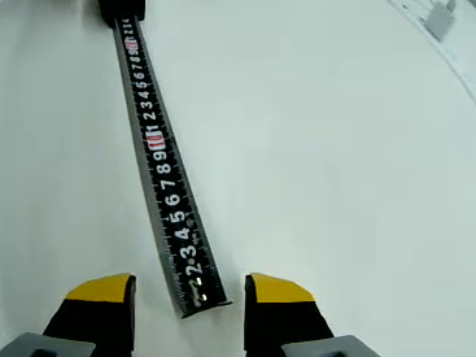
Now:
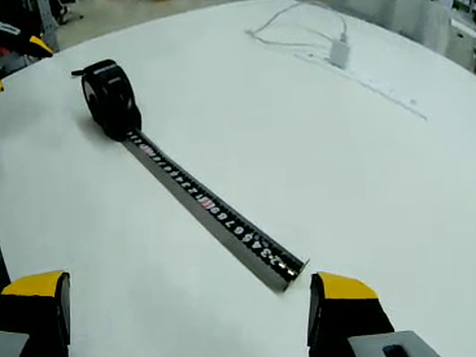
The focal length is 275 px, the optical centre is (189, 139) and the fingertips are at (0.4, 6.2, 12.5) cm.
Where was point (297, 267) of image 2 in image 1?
[212, 296]
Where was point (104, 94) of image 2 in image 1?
out of view
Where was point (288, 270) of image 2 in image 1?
[201, 295]
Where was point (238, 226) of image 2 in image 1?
[174, 193]
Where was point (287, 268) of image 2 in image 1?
[201, 290]
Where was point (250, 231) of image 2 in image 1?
[186, 210]
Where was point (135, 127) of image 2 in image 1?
[135, 15]
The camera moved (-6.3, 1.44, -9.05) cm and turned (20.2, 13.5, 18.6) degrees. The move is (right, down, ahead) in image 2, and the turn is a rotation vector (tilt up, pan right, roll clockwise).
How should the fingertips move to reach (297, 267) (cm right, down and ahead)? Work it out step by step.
Same point in image 1: (212, 296)
Lens distortion: noticeable, but triangulation still works here
Corrected for the turn = (212, 296) rotated by (-20.2, -13.5, -18.6) degrees = (228, 447)
Disparity in y = 447 − 267 = 180 px
Pixels from centre = 447 − 139 = 308 px
Depth = (focal length × move down − pixels from centre × move ahead) / disparity = (275 × 1.44 − 308 × (-9.05)) / 180 = (396 − (-2787.4)) / 180 = 3183.4 / 180 = 17.7 cm
Right of the camera ≈ 7.9 cm
Down from the camera ≈ 9.5 cm
From the fingertips = (right, down, depth) − fingertips = (7.9, 9.5, 17.7) − (0.4, 6.2, 12.5) = (7.5, 3.3, 5.2) cm
Between the fingers? no
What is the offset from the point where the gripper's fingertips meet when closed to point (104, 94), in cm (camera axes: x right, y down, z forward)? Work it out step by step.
Same point in image 1: out of view, so can't triangulate
Depth by eye ≈ 30.0 cm
Right of the camera ≈ -9.7 cm
Down from the camera ≈ -5.1 cm
From the fingertips = (right, down, depth) − fingertips = (-9.7, -5.1, 30.0) − (0.4, 6.2, 12.5) = (-10.1, -11.3, 17.5) cm
Between the fingers? no
